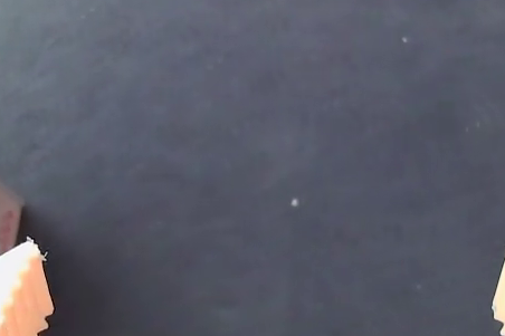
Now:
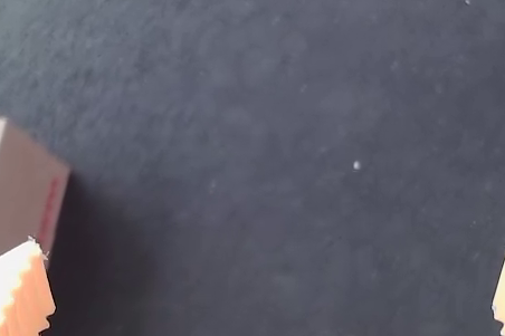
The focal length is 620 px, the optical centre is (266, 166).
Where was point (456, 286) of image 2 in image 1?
[399, 315]
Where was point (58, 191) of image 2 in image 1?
[10, 227]
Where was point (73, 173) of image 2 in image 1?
[25, 208]
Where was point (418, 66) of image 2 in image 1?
[358, 103]
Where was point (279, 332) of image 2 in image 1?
out of view
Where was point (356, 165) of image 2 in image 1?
[296, 202]
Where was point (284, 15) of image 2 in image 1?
[226, 55]
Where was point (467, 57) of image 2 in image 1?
[407, 93]
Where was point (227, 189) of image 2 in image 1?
[171, 225]
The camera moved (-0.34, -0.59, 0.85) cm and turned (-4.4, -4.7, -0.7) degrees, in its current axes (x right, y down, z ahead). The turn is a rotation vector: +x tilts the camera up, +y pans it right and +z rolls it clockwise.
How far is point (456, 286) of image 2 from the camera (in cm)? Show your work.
In image 1: (399, 315)
Lens distortion: too large to triangulate
Depth by eye ≈ 29.9 cm
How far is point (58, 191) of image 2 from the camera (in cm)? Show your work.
In image 1: (10, 227)
Lens distortion: too large to triangulate
Depth by eye ≈ 31.2 cm
